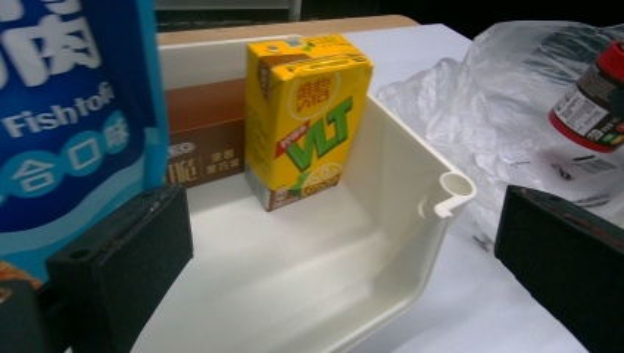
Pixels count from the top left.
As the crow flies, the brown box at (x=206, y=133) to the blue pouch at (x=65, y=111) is 10.6 cm.
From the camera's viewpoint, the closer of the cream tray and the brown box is the cream tray.
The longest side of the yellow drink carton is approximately 10.8 cm.
